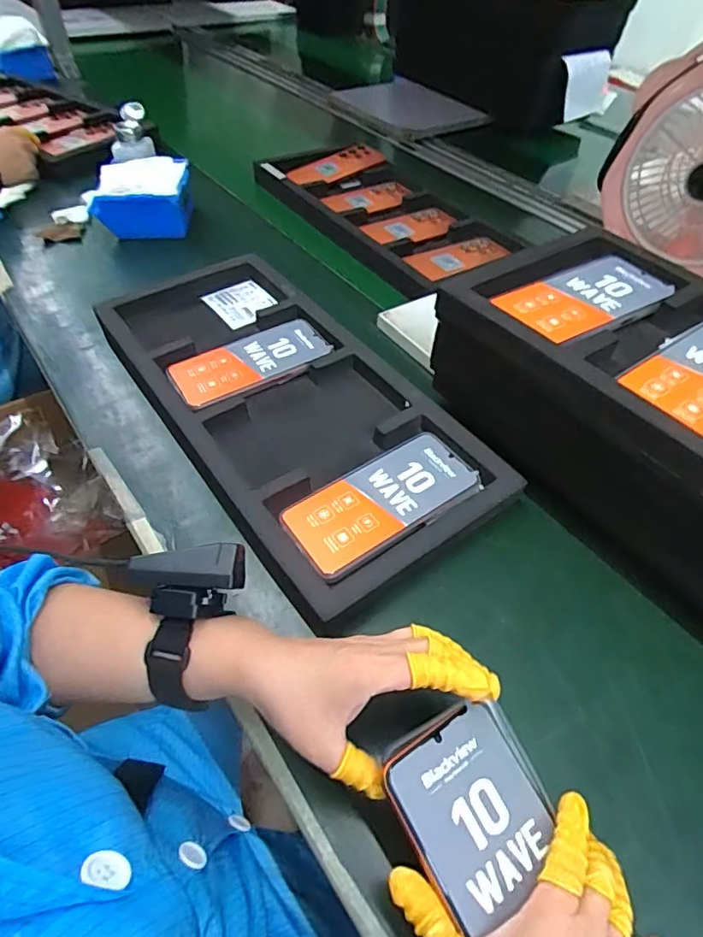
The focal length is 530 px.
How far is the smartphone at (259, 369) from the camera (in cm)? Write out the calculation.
Edge pixels: (177, 389), (322, 337)
True size across the line of sight ~ 17.2 cm
Size in the image = sqrt((322 - 177)**2 + (389 - 337)**2) = 154 px
Depth = focal length * true size / size in the image = 530 * 17.2 / 154 = 59.2 cm
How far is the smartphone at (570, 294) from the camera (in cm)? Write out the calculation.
Edge pixels: (490, 302), (673, 286)
True size across the line of sight ~ 16.3 cm
Size in the image = sqrt((673 - 490)**2 + (302 - 286)**2) = 184 px
Depth = focal length * true size / size in the image = 530 * 16.3 / 184 = 47.0 cm
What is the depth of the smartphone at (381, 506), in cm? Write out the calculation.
Edge pixels: (300, 551), (457, 456)
True size across the line of sight ~ 16.2 cm
Size in the image = sqrt((457 - 300)**2 + (551 - 456)**2) = 184 px
Depth = focal length * true size / size in the image = 530 * 16.2 / 184 = 46.7 cm
